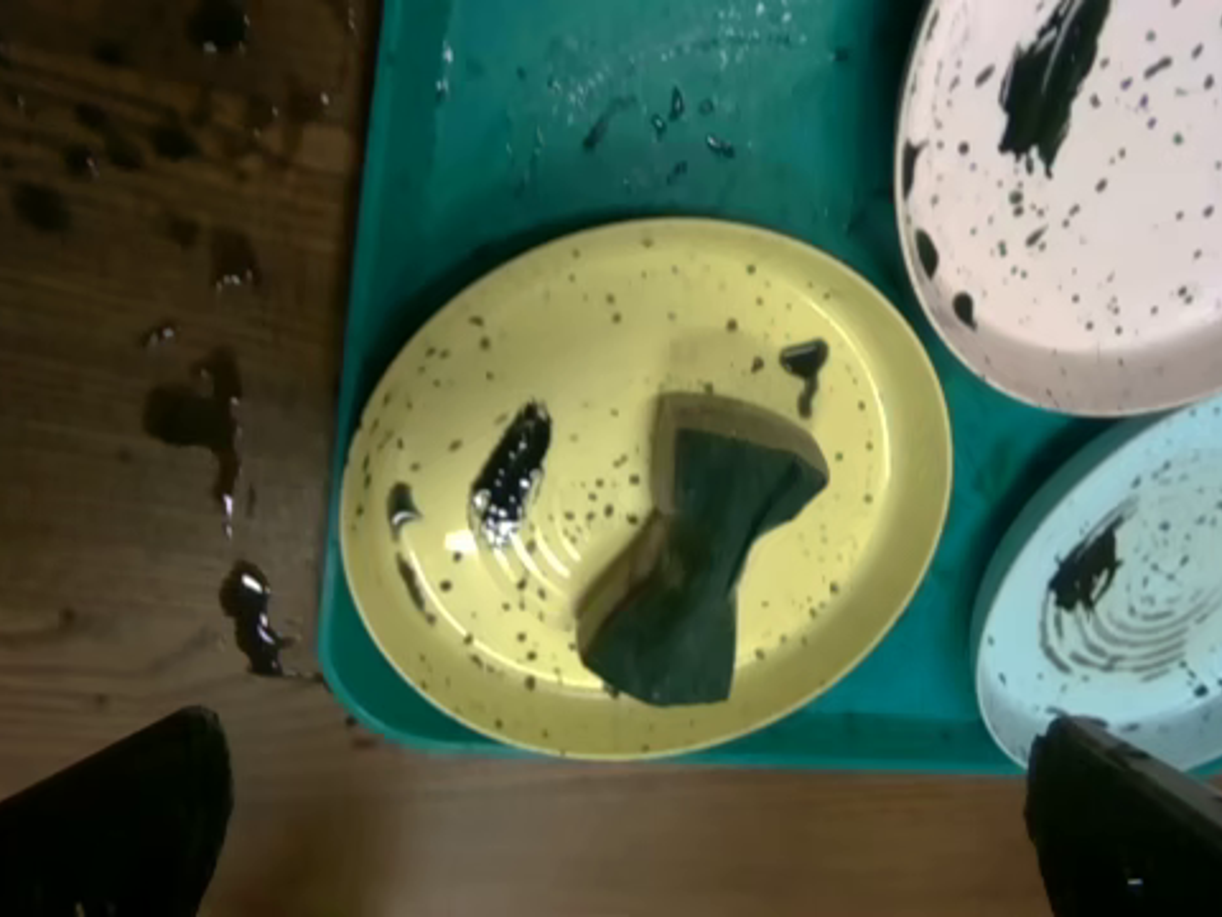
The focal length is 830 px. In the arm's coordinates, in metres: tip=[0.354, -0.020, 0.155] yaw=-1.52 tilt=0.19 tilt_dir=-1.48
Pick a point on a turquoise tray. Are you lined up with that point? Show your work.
Turquoise tray: at (507, 72)
Where the gripper would land: (525, 340)
Offset right in the picture ≈ -0.001 m
Offset up in the picture ≈ 0.070 m
Picture right, in the arm's axes = (cos(yaw), sin(yaw)) = (cos(-1.52), sin(-1.52)) = (0.051, -0.999)
Picture up, in the arm's axes = (-sin(yaw), cos(yaw)) = (0.999, 0.051)
Move = offset right × picture right + offset up × picture up = -0.001 × (0.051, -0.999) + 0.070 × (0.999, 0.051) = (0.070, 0.005) m
Goal = tip + move = (0.354, -0.020) + (0.070, 0.005) = (0.424, -0.015) m
Length of the move = √(0.070² + 0.005²) = 0.070 m
Lined up (within 0.02 m)? 0.070 ≥ 0.02, so no
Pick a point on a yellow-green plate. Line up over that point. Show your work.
Yellow-green plate: at (655, 306)
Where the gripper would land: (525, 340)
Offset right in the picture ≈ 0.037 m
Offset up in the picture ≈ 0.008 m
Picture right, in the arm's axes = (cos(yaw), sin(yaw)) = (cos(-1.52), sin(-1.52)) = (0.051, -0.999)
Picture up, in the arm's axes = (-sin(yaw), cos(yaw)) = (0.999, 0.051)
Move = offset right × picture right + offset up × picture up = 0.037 × (0.051, -0.999) + 0.008 × (0.999, 0.051) = (0.010, -0.037) m
Goal = tip + move = (0.354, -0.020) + (0.010, -0.037) = (0.364, -0.057) m
Length of the move = √(0.010² + (-0.037)²) = 0.038 m
Lined up before moving (within 0.02 m)? 0.038 ≥ 0.02, so no
